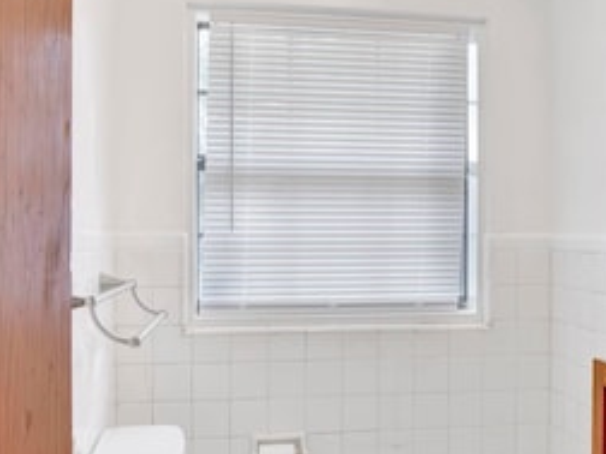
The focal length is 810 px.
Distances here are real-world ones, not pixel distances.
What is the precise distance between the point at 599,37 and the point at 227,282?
1.36 meters

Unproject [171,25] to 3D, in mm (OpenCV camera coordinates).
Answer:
(-383, -616, 2610)

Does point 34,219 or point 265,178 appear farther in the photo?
point 265,178

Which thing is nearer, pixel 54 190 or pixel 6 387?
pixel 6 387

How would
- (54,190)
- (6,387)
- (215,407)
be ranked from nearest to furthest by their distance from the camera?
(6,387), (54,190), (215,407)

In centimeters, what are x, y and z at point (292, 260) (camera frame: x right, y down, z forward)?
(-2, 11, 266)

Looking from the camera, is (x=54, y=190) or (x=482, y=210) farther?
(x=482, y=210)

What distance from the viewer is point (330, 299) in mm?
2663

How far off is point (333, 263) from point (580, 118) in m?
0.91

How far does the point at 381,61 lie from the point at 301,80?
267 mm

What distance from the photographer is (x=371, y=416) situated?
259cm

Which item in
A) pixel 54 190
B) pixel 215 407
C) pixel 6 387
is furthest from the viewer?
pixel 215 407

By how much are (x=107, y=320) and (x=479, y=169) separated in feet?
4.06

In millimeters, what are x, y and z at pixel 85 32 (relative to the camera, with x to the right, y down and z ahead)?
(-518, -477, 2139)

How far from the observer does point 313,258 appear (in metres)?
2.67

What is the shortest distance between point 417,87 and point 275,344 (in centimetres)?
96

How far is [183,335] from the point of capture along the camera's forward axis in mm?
2579

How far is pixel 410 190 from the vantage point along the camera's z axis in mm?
2691

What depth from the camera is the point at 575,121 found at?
2418 mm

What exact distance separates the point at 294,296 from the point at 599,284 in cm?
97

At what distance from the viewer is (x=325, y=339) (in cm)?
260

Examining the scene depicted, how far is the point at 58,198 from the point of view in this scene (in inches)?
34.4

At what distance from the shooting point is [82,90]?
2106 mm
